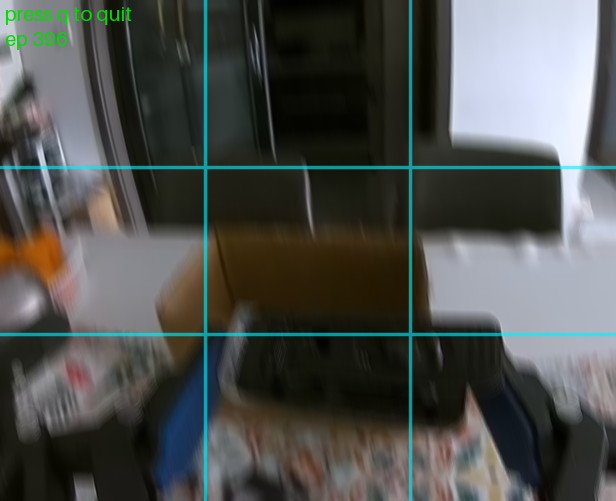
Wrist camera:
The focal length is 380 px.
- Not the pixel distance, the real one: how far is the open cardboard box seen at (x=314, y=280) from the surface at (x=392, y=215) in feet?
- about 4.8 ft
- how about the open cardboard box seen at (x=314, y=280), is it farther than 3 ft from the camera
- nope
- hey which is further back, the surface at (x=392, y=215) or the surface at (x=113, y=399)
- the surface at (x=392, y=215)
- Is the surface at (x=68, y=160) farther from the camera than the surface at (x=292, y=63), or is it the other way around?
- the surface at (x=292, y=63)
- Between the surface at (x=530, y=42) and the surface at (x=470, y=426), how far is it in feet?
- about 4.4 ft
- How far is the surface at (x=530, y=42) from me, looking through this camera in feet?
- about 3.5 ft
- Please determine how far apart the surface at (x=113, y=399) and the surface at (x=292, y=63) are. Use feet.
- about 10.2 ft
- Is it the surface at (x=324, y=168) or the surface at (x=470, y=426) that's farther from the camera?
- the surface at (x=324, y=168)
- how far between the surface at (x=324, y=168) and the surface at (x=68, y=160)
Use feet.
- about 6.0 ft
